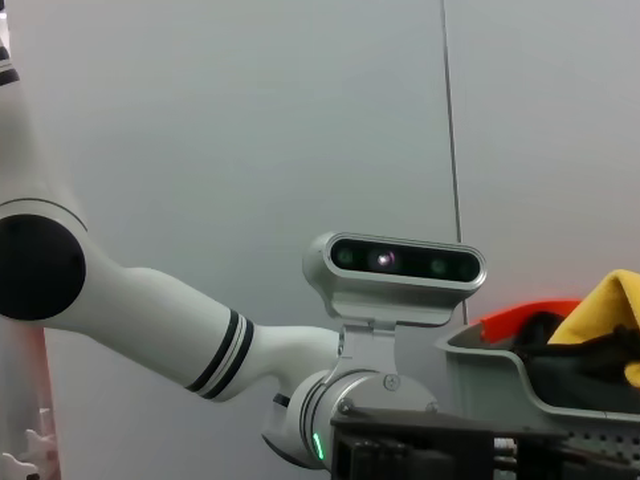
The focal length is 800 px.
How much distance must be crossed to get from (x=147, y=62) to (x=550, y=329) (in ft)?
1.51

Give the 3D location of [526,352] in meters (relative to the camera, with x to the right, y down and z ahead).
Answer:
(0.149, 0.081, 0.576)

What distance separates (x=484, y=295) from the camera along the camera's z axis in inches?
31.17

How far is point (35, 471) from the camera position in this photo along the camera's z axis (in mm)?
3772

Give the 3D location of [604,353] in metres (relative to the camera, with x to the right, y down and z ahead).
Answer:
(0.203, 0.081, 0.569)

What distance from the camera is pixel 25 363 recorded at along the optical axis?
13.586ft

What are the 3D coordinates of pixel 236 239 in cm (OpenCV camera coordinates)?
(-8.1, -0.1, 78.5)

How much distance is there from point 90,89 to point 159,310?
1.251 ft

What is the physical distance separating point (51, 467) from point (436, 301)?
150.57 inches

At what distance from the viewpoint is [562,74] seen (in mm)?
781

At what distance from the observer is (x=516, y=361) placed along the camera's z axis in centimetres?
55.4

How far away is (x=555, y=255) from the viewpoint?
2.592 feet

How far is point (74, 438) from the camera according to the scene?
792 millimetres

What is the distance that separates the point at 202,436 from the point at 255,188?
24.7 cm

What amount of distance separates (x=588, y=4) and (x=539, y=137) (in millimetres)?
137

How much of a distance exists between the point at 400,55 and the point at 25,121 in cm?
41.7

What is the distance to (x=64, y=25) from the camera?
78.1 centimetres

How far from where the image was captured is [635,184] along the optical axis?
78.9cm
